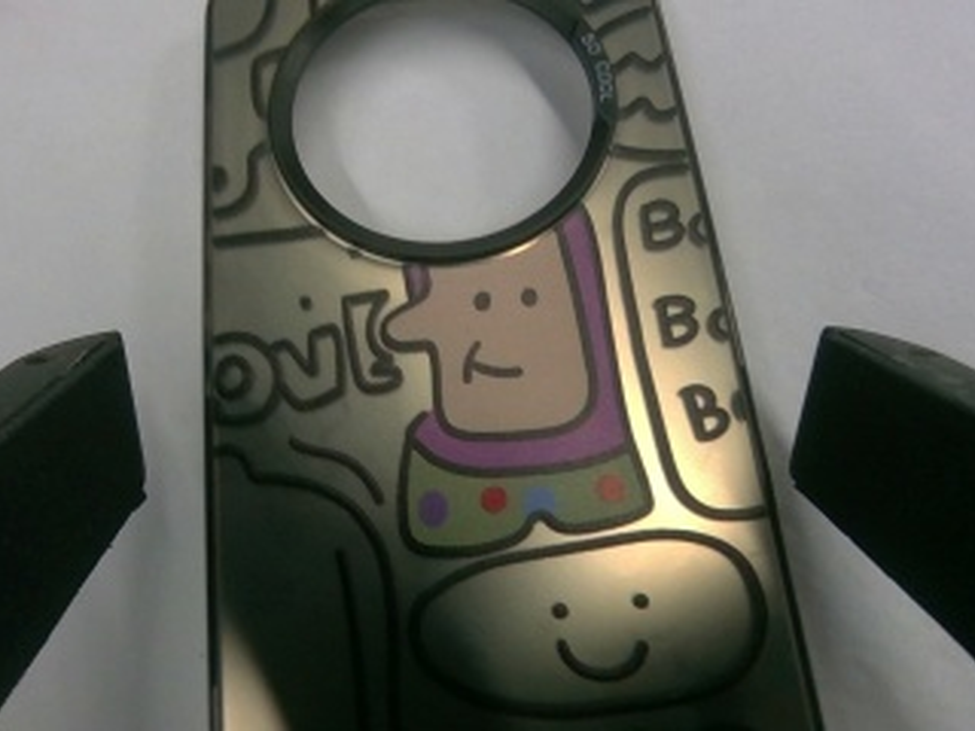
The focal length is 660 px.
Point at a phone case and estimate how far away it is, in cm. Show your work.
Pixel: (498, 555)
Edge pixels: (208, 365), (738, 365)
Apparent size = 738 - 208 = 530 px
Actual size ~ 7.6 cm
Distance from the camera = focal length * actual size / apparent size = 660 * 7.6 / 530 = 9.5 cm
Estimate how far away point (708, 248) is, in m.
0.098
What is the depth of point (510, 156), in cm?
11.7
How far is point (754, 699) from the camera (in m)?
0.081
